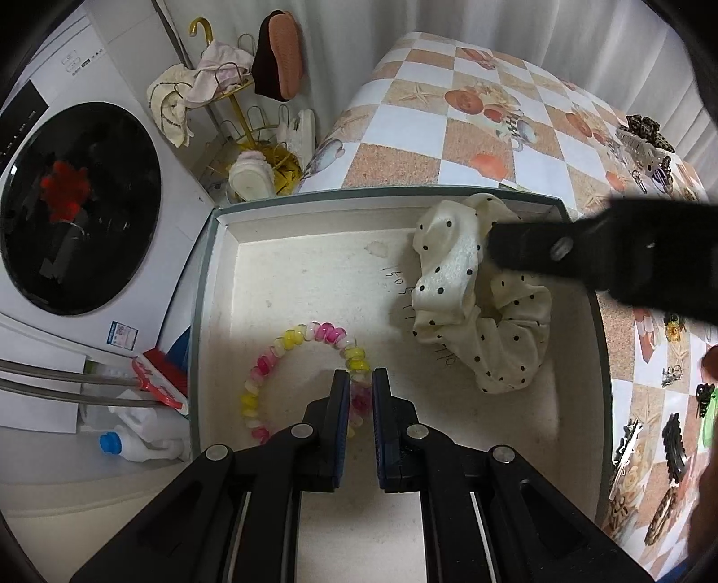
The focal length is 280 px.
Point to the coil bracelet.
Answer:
[287, 341]

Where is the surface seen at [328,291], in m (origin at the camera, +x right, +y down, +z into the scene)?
(-0.019, -0.008, 0.153)

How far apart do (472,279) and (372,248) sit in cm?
6.9

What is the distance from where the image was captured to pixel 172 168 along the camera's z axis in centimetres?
58.8

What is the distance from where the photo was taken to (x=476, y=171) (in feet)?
0.600

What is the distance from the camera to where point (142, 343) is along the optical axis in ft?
2.117

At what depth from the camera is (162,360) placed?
0.639 meters

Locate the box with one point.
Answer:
(202, 314)

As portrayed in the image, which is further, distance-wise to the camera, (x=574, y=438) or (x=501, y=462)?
(x=574, y=438)

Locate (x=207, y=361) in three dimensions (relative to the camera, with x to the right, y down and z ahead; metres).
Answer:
(-0.078, 0.028, 0.122)

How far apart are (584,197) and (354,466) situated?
279 millimetres

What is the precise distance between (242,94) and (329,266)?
940 mm

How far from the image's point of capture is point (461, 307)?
10.7 centimetres

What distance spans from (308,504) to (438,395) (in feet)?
0.299

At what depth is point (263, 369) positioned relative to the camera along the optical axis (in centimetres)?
13.6

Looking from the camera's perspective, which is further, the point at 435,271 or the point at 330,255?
the point at 330,255

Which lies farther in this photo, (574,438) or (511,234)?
(574,438)

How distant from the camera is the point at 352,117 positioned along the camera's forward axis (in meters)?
0.210

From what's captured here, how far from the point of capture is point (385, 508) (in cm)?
11.7
